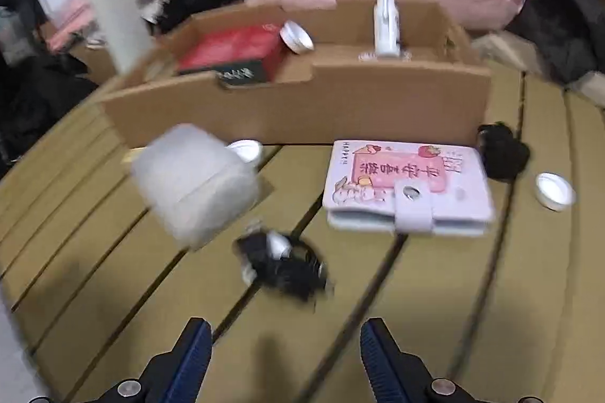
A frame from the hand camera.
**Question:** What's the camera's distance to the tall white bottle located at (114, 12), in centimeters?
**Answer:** 29.6

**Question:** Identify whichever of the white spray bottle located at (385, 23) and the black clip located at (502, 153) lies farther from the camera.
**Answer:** white spray bottle

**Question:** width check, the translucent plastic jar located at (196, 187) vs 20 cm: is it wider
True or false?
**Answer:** False.

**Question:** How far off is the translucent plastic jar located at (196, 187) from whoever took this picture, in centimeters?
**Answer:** 17.9

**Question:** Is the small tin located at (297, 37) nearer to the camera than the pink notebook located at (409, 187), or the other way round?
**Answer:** pink notebook

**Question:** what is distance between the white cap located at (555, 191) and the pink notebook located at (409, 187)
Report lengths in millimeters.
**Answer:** 115

